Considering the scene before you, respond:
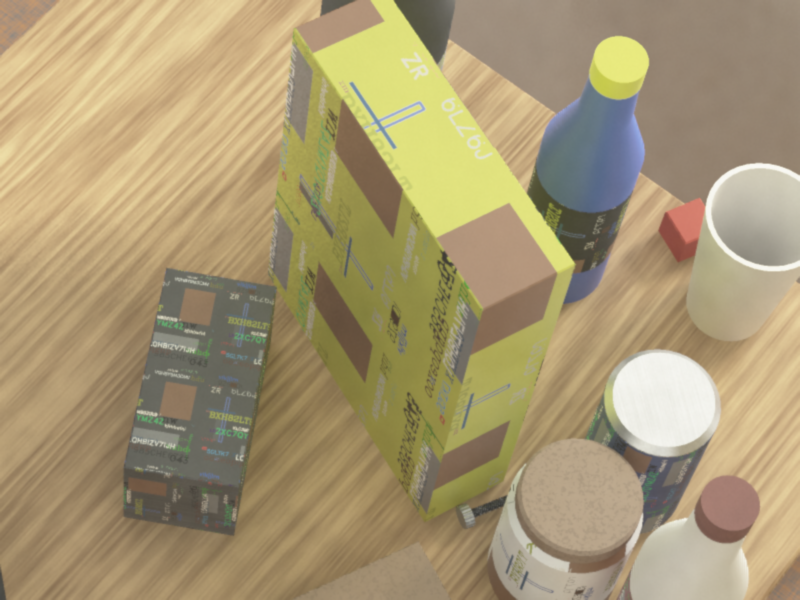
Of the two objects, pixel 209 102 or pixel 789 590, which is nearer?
pixel 209 102

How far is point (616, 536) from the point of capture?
53.20 inches

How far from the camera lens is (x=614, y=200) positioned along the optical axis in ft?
4.718

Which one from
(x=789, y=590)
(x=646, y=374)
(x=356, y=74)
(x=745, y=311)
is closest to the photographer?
(x=356, y=74)

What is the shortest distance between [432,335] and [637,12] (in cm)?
80.3

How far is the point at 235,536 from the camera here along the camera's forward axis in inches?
57.16

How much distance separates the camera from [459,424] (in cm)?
135.3

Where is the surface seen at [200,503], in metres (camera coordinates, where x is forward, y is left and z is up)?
(1.416, 0.114, -0.116)

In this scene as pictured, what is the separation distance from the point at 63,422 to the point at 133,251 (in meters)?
0.123

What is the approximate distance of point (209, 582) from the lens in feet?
4.715

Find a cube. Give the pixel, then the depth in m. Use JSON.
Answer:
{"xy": [683, 229], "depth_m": 1.549}

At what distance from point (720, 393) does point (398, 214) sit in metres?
0.335

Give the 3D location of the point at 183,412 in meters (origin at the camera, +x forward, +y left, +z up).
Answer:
(1.406, 0.123, -0.064)

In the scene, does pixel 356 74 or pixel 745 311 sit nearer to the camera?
pixel 356 74

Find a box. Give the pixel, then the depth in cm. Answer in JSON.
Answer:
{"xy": [198, 402], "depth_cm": 140.9}

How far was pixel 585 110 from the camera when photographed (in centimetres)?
138.7

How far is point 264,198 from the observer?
156.0cm

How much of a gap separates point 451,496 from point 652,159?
0.800m

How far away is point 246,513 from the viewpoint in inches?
57.45
